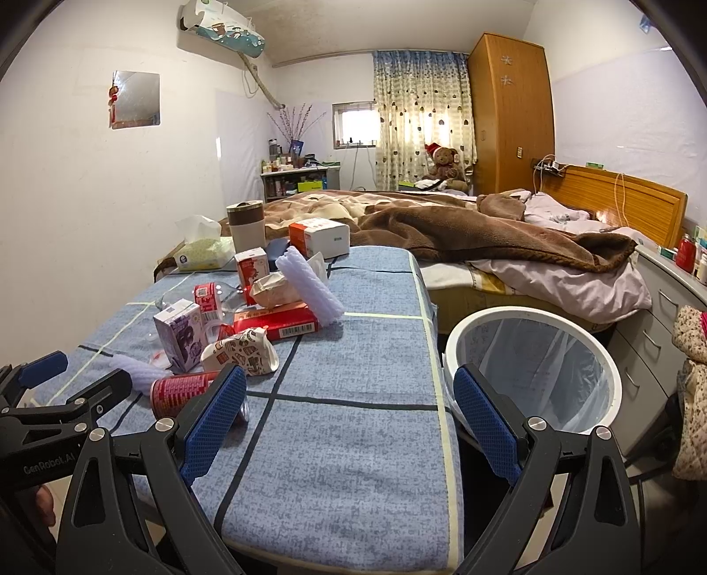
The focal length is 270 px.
Which lies at a shorter distance from the camera: pixel (275,520) or the white bin located at (537,318)?
=> Pixel (275,520)
What distance separates pixel (332,266) from the white bin located at (537,318)?
=> 381 mm
What's the distance to pixel (345,337) from the camera position?
=> 331 mm
So how far away from us is pixel (233,482) in this picture?
=> 160 mm
So how far is pixel (475,272) from pixel (275,520)?
=> 765 mm
Along the viewing direction, how far away is pixel (332,266)?
=> 534 mm
Where along the depth axis is pixel (475,272), counting from the camera?
=> 732 mm
From the camera's viewpoint, is pixel (336,405) closer in than pixel (339,124)?
=> Yes
